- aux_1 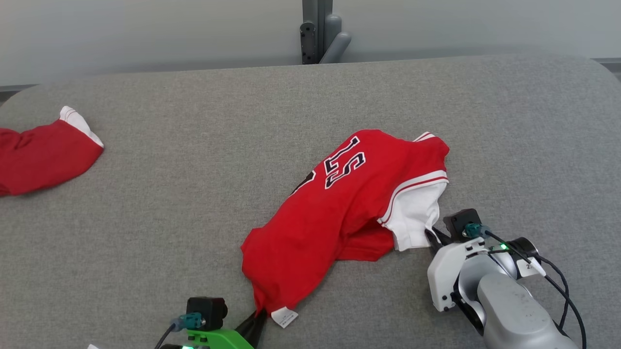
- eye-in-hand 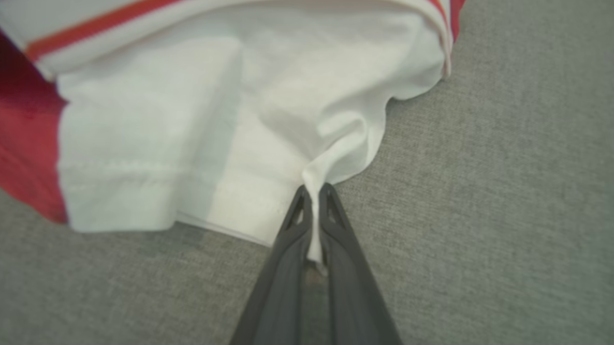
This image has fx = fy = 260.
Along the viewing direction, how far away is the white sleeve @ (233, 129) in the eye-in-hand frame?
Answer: The depth is 3.6 inches.
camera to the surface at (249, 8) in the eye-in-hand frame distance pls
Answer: Estimated at 3.0 inches.
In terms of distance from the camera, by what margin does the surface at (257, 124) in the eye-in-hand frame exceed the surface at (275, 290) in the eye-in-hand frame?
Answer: Roughly 1.2 inches farther from the camera.
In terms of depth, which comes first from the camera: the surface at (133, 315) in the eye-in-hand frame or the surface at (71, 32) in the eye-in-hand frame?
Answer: Pretty sure it's the surface at (71, 32) in the eye-in-hand frame.
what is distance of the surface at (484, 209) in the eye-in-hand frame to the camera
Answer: Approximately 3.9 inches.
